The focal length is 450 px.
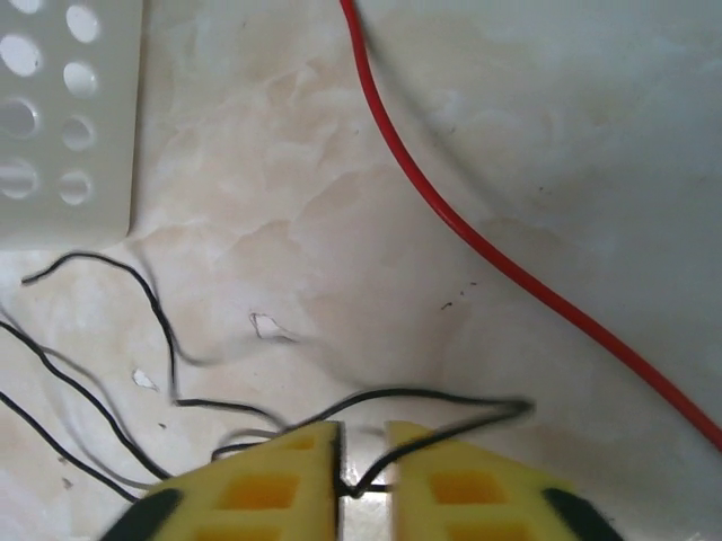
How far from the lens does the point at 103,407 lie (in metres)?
0.151

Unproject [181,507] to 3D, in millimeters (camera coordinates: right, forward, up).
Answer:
(-25, 60, -32)

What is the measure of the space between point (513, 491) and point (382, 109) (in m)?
0.087

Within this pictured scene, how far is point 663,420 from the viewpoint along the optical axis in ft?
0.306

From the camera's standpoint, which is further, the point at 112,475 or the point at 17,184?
the point at 112,475

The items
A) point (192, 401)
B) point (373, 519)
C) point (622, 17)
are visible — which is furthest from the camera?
point (192, 401)

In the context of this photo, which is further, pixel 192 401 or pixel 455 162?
pixel 192 401

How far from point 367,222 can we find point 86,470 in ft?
0.441

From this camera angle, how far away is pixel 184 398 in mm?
138

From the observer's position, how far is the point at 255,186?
12.7 cm

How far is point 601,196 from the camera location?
9.6 cm

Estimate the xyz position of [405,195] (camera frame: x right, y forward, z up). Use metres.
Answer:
(0.011, 0.112, 0.020)

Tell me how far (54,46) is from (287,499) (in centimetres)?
12.0

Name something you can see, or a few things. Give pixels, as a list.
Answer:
- loose black cables (168, 335)

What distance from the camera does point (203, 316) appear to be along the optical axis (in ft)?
0.442

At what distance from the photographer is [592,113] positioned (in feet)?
0.316

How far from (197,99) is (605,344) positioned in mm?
128

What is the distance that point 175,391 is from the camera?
0.139 m
